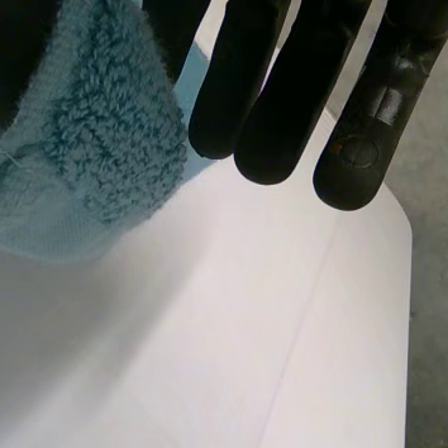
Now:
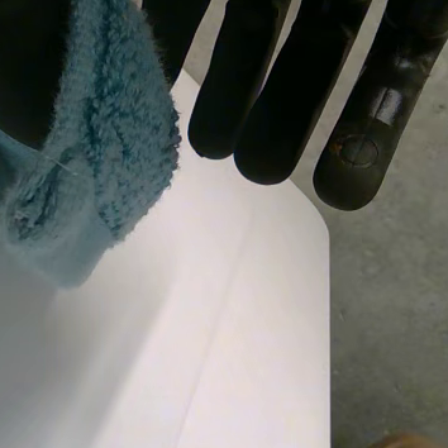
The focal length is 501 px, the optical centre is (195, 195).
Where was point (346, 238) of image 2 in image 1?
[427, 240]
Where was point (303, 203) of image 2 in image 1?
[388, 198]
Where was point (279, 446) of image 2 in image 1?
[356, 441]
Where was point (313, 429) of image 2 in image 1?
[388, 430]
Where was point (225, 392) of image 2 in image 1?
[310, 381]
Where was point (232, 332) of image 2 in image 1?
[318, 321]
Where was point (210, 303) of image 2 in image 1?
[299, 289]
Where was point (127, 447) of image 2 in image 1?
[221, 421]
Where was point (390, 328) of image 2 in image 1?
out of view
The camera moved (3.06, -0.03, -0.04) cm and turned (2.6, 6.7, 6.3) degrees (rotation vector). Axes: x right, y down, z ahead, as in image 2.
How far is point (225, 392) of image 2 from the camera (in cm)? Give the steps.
In image 1: (310, 381)
Lens distortion: small
Corrected for the turn = (310, 381) rotated by (-2.6, -6.7, -6.3) degrees = (272, 392)
Disparity in x = 272 - 225 = 47 px
Pixels from centre = 272 - 195 = 77 px
Depth = (focal length * move right - pixels from centre * move ahead) / disparity = (501 * 3.06 - 77 * (-0.04)) / 47 = (1533.06 - (-3.08)) / 47 = 1536.14 / 47 = 32.7 cm
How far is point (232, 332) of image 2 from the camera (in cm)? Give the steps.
In image 1: (318, 321)
Lens distortion: small
Corrected for the turn = (318, 321) rotated by (-2.6, -6.7, -6.3) degrees = (273, 331)
Disparity in x = 273 - 232 = 41 px
Pixels from centre = 273 - 195 = 78 px
Depth = (focal length * move right - pixels from centre * move ahead) / disparity = (501 * 3.06 - 78 * (-0.04)) / 41 = (1533.06 - (-3.12)) / 41 = 1536.18 / 41 = 37.5 cm
